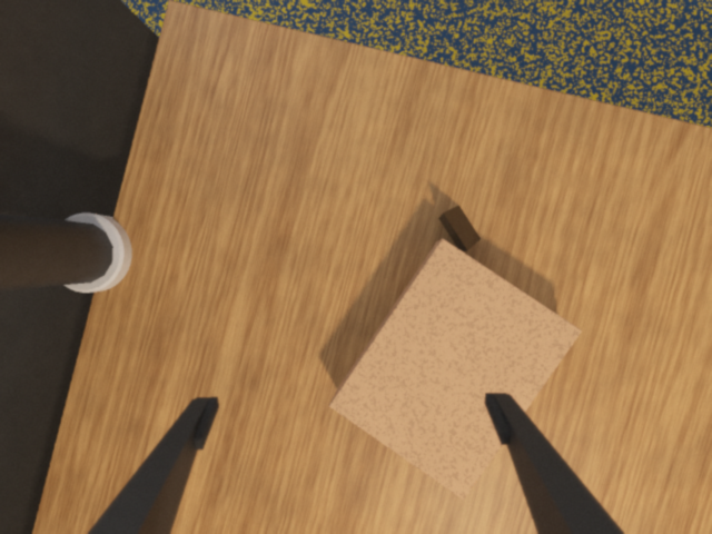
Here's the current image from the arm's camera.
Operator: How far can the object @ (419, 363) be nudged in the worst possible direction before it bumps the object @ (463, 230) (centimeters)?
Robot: 0.5 cm
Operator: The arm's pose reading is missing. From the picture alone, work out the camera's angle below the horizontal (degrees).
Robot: 85 degrees
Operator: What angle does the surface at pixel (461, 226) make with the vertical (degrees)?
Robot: 26 degrees
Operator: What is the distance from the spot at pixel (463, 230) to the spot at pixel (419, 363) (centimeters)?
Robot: 14.2 cm
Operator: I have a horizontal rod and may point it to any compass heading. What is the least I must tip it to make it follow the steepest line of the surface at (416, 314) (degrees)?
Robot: 0 degrees
